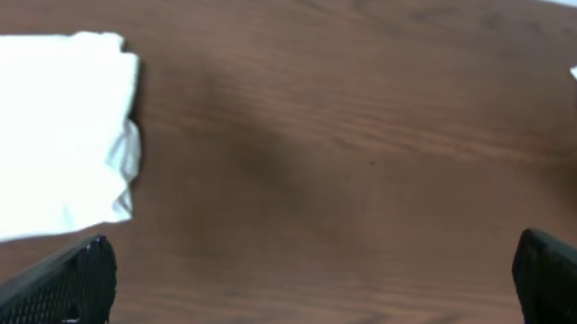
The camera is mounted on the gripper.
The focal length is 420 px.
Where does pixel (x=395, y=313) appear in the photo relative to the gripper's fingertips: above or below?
below
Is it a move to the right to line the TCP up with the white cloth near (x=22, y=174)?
nope
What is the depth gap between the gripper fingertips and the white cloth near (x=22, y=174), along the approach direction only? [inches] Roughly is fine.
8
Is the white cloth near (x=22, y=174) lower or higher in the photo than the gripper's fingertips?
higher
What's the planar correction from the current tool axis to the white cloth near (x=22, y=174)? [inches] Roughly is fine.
9 left, 5 down
